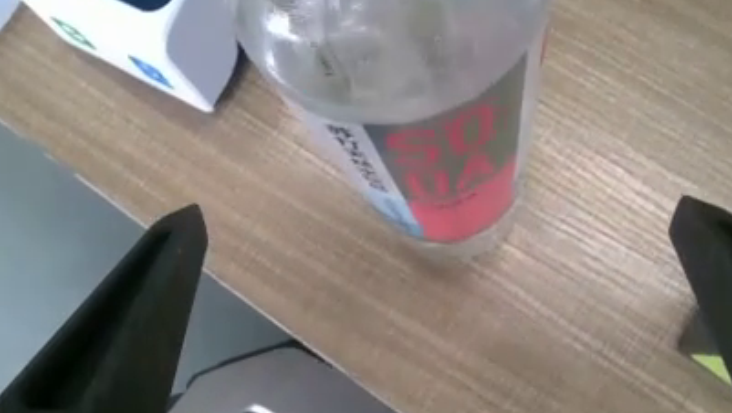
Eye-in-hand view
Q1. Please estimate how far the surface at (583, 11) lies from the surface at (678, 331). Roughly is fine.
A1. 13 cm

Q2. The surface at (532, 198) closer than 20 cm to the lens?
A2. No.

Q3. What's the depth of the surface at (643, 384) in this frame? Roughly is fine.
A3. About 21 cm.

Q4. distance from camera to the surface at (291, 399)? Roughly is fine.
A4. Around 74 cm.

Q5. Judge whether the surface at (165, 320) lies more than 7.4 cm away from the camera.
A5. Yes.

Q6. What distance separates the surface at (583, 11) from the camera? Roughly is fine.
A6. It's 25 cm away.

